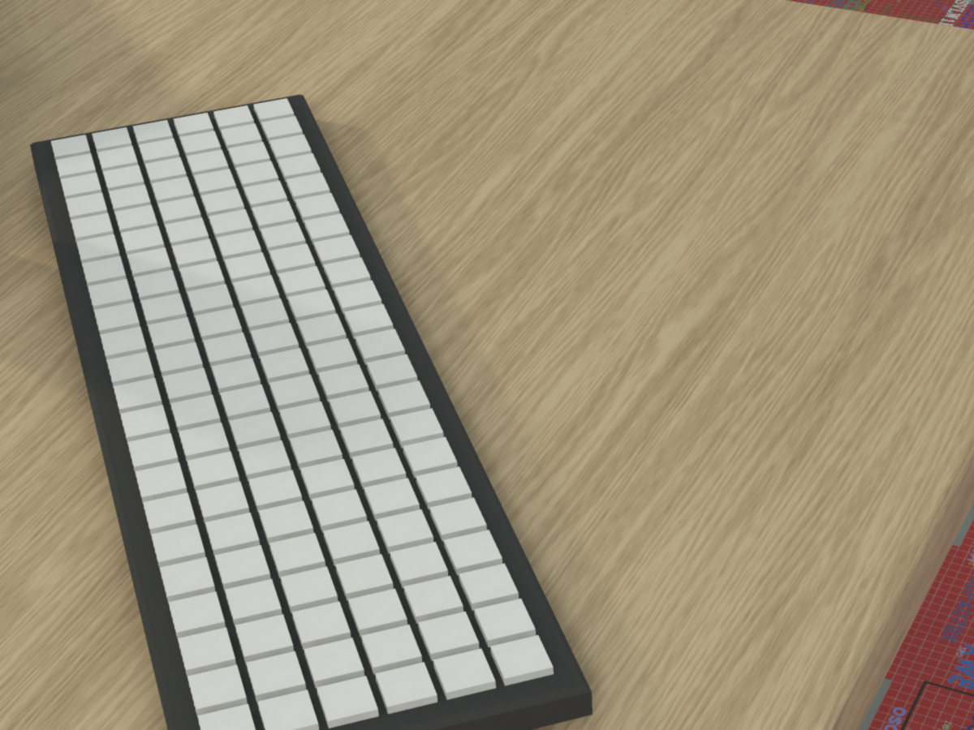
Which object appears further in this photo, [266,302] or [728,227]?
[728,227]

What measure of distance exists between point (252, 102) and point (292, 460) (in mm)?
314

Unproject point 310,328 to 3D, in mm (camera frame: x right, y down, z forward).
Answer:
(-69, -14, 846)

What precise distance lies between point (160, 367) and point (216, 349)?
0.075 ft

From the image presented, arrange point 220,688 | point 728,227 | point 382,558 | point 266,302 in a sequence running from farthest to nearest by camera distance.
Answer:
point 728,227, point 266,302, point 382,558, point 220,688

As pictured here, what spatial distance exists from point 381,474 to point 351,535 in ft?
0.116

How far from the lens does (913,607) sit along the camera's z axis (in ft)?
2.453

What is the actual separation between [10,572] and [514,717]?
7.89 inches

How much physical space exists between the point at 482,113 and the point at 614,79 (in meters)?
0.070

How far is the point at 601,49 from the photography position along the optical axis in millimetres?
1071

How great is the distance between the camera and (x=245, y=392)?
0.812 meters

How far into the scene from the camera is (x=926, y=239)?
90.7 cm

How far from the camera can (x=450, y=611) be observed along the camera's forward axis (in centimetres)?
70.4

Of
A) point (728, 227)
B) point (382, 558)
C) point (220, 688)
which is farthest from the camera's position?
point (728, 227)

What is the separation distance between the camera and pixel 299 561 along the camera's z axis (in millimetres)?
728

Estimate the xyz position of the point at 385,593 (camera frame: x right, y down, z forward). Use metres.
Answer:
(-0.034, 0.076, 0.712)

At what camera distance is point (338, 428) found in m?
0.795

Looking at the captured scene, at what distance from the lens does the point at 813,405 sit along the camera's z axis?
813 mm

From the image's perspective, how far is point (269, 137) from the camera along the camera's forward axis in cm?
97.9

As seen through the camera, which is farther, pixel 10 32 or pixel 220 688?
pixel 10 32

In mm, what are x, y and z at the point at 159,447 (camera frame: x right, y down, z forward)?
(-120, 30, 786)

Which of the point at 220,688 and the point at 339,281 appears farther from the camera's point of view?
the point at 339,281

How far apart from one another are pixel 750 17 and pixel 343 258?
30.9cm
